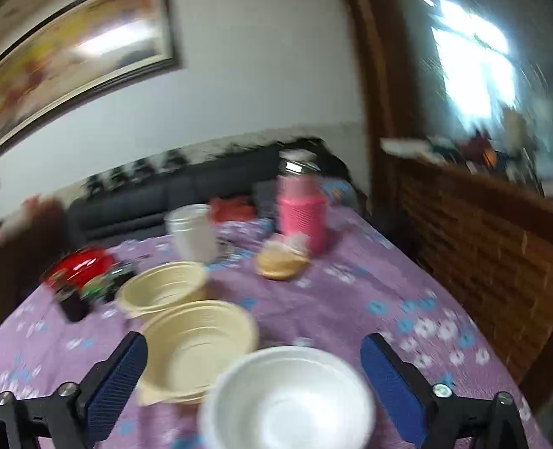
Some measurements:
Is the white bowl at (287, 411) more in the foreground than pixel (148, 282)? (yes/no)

Yes.

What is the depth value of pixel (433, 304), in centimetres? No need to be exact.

Approx. 29 cm.

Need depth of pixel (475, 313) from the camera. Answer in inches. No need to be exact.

Approx. 26 in.

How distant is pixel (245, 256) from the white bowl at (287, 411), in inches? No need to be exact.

Approx. 13 in.

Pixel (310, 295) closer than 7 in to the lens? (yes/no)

No.

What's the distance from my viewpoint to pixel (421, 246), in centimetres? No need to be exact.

Approx. 109 cm.

